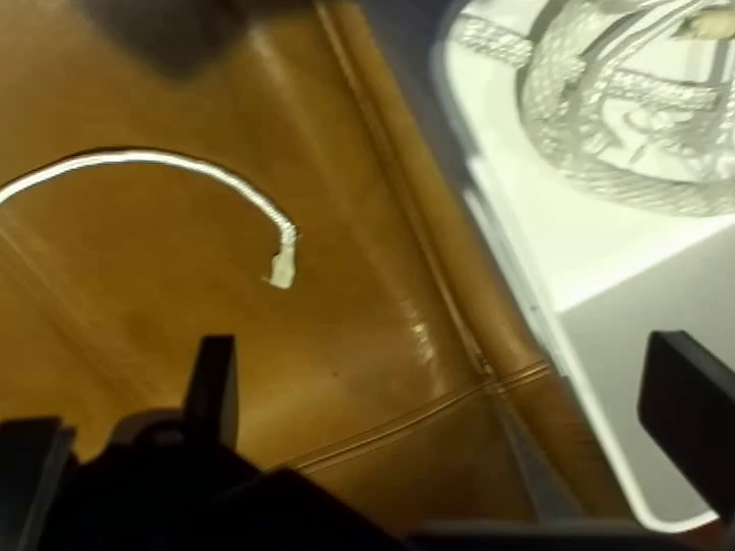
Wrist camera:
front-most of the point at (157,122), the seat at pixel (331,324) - the point at (157,122)
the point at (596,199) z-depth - 45.2 centimetres
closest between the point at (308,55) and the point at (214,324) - the point at (308,55)
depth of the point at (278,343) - 47.5 centimetres
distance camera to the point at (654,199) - 45.8 centimetres
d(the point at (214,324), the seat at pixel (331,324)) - 7.4 centimetres
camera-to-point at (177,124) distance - 39.1 centimetres
